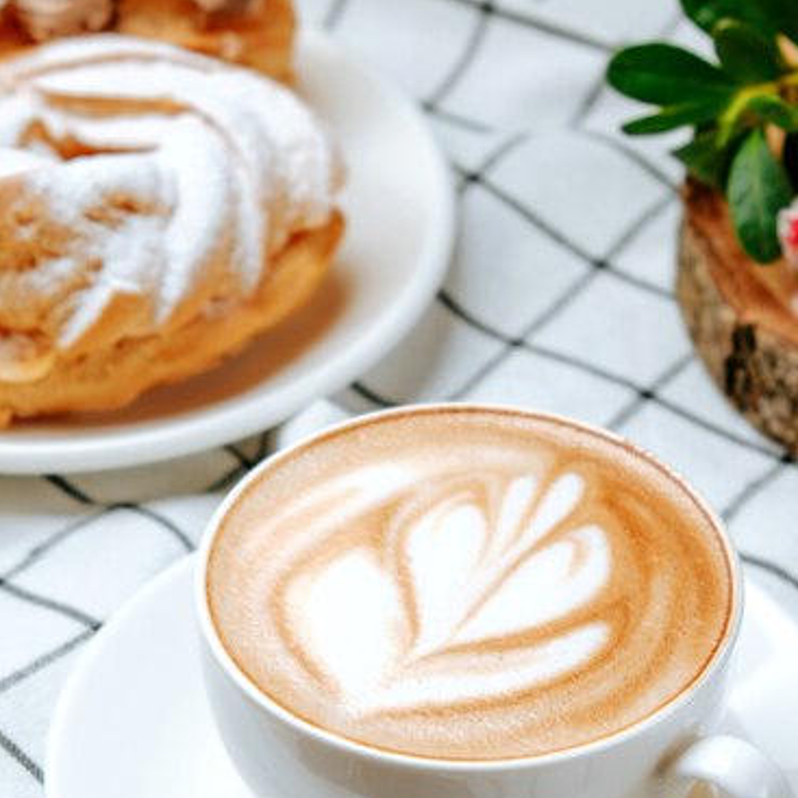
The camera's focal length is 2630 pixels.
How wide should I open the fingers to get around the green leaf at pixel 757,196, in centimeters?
approx. 1.5 cm
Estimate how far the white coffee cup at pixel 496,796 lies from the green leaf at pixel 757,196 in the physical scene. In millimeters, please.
approx. 228 mm
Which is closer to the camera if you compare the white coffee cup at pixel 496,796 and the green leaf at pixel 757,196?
the white coffee cup
